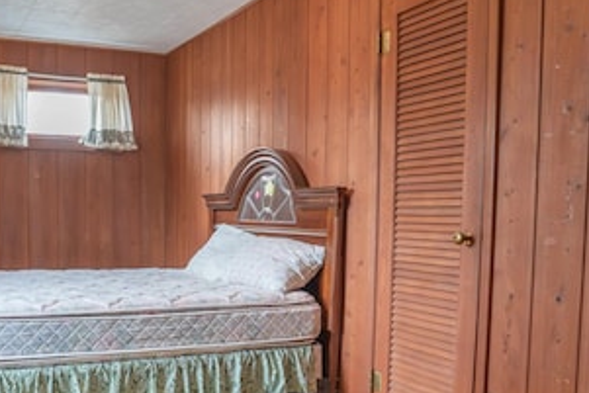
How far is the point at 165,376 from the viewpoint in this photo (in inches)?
112

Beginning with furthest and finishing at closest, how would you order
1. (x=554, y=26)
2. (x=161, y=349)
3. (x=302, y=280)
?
(x=302, y=280), (x=161, y=349), (x=554, y=26)

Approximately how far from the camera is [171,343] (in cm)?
288

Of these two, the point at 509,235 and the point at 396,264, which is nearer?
the point at 509,235

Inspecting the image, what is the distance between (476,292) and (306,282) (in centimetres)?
105

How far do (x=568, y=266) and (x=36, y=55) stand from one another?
452 cm

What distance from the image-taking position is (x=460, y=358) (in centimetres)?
264

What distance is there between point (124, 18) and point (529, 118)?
3.20 metres

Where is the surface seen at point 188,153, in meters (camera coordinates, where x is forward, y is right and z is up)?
(5.31, -0.90, 0.35)

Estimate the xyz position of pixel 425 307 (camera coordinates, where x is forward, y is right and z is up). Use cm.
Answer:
(285, 56, -50)

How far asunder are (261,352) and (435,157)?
1240 mm

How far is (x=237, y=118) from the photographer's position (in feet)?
14.9

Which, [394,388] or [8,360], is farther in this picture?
[394,388]

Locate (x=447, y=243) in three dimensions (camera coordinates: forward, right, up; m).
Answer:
(2.77, 0.62, -0.21)

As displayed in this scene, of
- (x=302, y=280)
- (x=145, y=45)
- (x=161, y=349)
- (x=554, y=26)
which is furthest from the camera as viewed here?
(x=145, y=45)

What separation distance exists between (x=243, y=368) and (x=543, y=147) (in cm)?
163

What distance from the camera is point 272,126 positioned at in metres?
4.09

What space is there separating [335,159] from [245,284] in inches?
32.7

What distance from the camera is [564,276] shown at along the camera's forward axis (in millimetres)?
2303

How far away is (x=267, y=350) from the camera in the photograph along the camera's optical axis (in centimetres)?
316

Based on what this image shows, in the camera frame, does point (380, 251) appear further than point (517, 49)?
Yes

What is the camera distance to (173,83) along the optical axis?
5.65 meters

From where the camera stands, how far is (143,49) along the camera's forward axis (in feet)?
18.4
